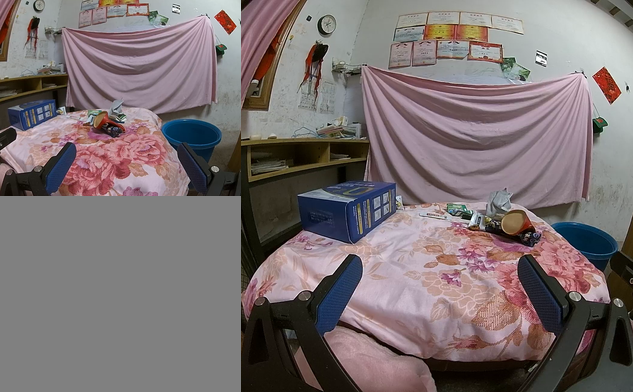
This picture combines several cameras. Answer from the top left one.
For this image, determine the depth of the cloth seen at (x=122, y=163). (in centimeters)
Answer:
roughly 18.3 cm
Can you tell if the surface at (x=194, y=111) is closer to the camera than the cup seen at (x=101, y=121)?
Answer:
no
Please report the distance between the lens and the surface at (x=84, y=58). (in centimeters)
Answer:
roughly 134.6 cm
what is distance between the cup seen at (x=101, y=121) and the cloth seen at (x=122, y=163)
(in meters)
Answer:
roughly 0.130 m
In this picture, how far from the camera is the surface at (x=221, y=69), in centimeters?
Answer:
roughly 108.2 cm
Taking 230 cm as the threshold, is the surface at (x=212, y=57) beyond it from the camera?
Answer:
no
